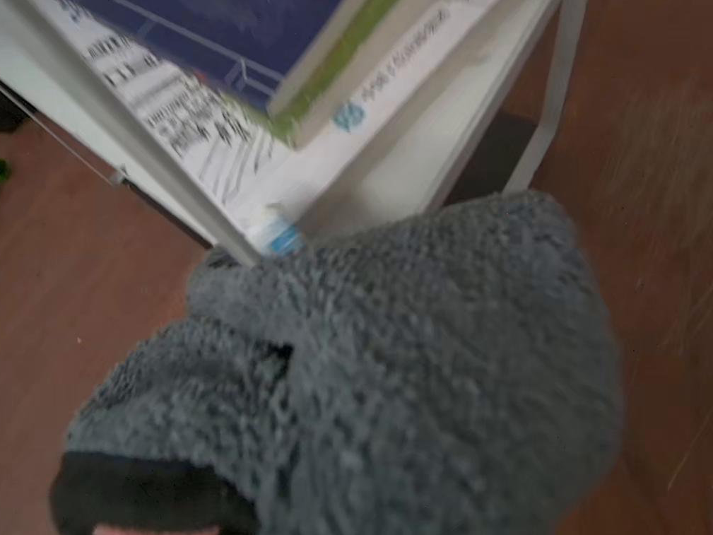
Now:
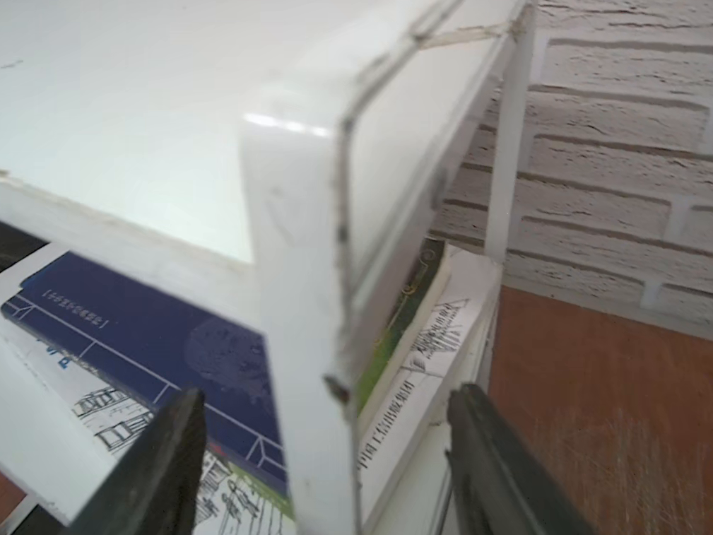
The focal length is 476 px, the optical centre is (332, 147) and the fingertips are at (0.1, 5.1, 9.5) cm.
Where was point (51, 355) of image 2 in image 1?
[64, 11]
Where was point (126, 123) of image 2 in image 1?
out of view
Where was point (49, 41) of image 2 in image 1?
out of view
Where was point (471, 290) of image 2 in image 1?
out of view
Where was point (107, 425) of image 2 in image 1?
[113, 67]
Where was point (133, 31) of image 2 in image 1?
out of view
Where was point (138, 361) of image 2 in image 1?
out of view
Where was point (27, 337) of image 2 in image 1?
out of view
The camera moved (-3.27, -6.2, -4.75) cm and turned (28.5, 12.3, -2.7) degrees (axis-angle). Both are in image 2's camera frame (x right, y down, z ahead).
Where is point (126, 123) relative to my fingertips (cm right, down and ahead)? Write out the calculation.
Match in image 1: out of view, so can't triangulate
Depth by eye: about 10.9 cm
Right of the camera = (x - centre x) * depth / focal length = (126 - 332) * 10.9 / 476 = -4.7 cm
Down from the camera = (y - centre y) * depth / focal length = (123 - 147) * 10.9 / 476 = -0.5 cm
From the fingertips = (right, down, depth) - fingertips = (-4.7, -0.5, 10.9) - (0.1, 5.1, 9.5) = (-4.8, -5.6, 1.4) cm
Between the fingers? no
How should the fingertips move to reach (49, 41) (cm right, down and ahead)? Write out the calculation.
Match in image 1: out of view, so can't triangulate
Depth by eye: about 16.8 cm
Right of the camera: about -10.0 cm
Down from the camera: about -3.5 cm
From the fingertips = (right, down, depth) - fingertips = (-10.0, -3.5, 16.8) - (0.1, 5.1, 9.5) = (-10.1, -8.6, 7.3) cm
Between the fingers? no
